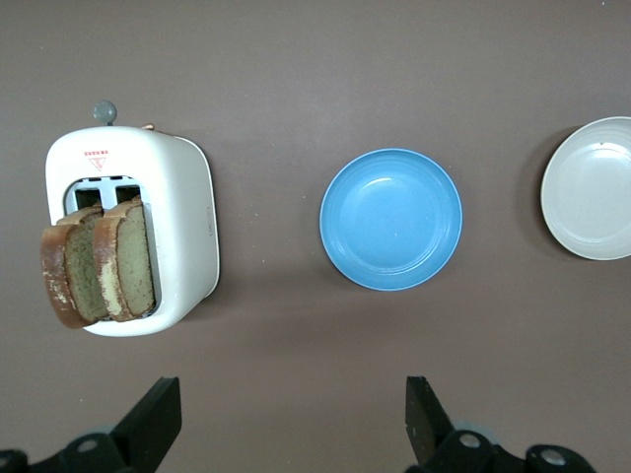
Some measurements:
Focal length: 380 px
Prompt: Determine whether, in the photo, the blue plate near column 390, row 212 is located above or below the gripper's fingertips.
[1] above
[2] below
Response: [1]

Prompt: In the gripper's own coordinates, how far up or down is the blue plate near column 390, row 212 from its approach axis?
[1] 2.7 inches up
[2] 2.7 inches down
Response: [1]

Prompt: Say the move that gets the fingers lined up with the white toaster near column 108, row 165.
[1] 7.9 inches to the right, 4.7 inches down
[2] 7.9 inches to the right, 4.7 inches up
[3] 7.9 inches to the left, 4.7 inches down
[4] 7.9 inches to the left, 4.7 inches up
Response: [4]

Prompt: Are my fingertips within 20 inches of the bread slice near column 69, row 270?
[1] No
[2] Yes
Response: [2]

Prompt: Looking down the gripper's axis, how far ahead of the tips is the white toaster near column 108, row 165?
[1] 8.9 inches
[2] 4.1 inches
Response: [1]

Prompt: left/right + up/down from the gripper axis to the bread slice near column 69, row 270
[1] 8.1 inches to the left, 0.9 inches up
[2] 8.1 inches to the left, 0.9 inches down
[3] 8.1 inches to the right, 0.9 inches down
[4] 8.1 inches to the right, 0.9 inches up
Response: [1]

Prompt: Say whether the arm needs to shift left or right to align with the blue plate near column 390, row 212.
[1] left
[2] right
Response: [2]

